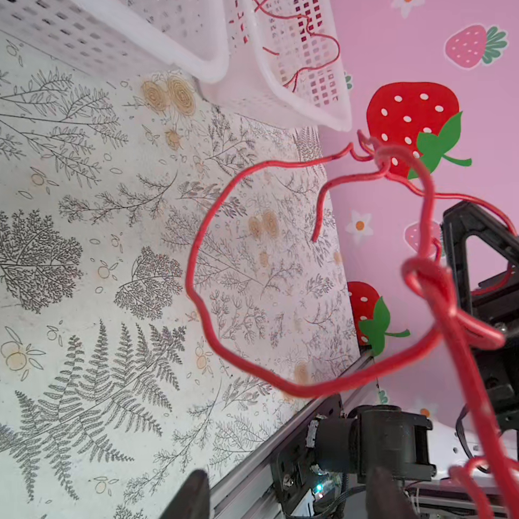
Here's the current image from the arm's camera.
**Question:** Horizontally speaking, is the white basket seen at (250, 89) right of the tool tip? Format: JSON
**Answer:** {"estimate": false}

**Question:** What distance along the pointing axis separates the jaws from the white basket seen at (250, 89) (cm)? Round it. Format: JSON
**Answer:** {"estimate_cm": 35}

